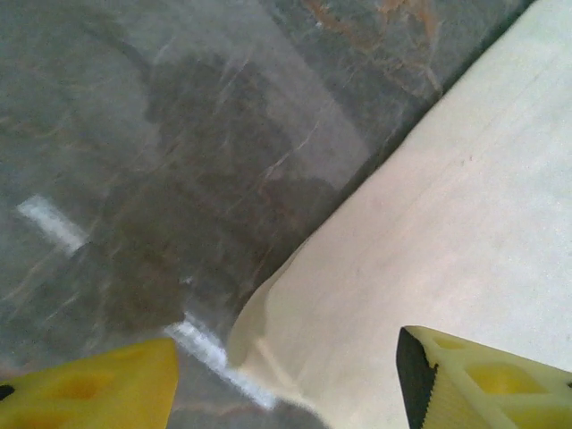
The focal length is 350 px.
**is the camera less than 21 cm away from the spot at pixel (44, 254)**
yes

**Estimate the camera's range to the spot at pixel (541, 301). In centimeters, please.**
The scene depth at the spot at pixel (541, 301) is 13.0 cm.

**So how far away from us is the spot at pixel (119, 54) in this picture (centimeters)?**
The estimated depth of the spot at pixel (119, 54) from the camera is 8.2 cm.

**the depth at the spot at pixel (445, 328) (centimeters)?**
From the viewpoint of this photo, the spot at pixel (445, 328) is 12.4 cm away.

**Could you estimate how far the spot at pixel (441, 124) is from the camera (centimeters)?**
The camera is separated from the spot at pixel (441, 124) by 10.2 cm.

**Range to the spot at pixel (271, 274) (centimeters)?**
From the look of it, the spot at pixel (271, 274) is 10.6 cm from the camera.

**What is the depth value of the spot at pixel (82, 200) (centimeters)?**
In this image, the depth of the spot at pixel (82, 200) is roughly 8.9 cm.

